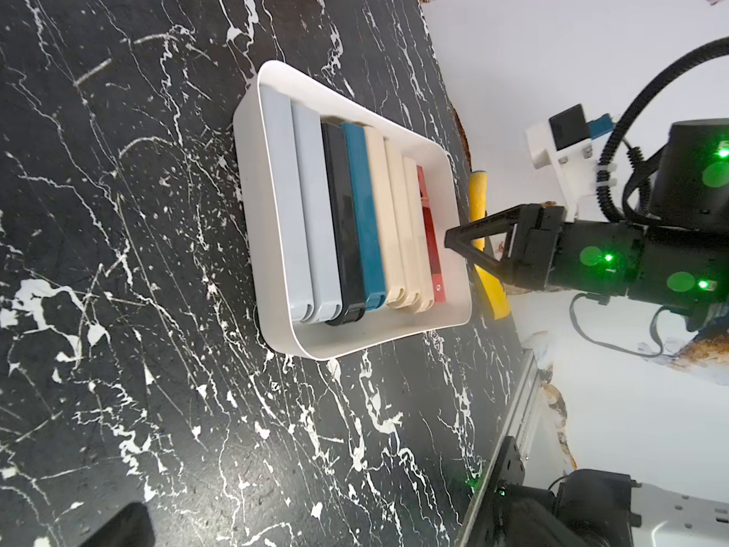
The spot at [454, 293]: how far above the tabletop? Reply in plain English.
Its height is 1.2 inches.
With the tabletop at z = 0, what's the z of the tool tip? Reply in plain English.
The tips are 5.5 inches up.
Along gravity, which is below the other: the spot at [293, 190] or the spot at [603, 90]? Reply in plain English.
The spot at [293, 190] is lower.
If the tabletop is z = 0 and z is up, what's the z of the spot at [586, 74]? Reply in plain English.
Its height is 6.2 inches.
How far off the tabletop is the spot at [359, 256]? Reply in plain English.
Its height is 1.5 inches.
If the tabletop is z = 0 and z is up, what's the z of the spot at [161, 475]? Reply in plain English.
Its height is 0.0 inches.
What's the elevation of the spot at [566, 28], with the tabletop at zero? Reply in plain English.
Its height is 5.8 inches.
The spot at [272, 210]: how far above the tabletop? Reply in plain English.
It's 1.6 inches up.
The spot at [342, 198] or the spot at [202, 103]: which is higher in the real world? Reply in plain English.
It's the spot at [342, 198].
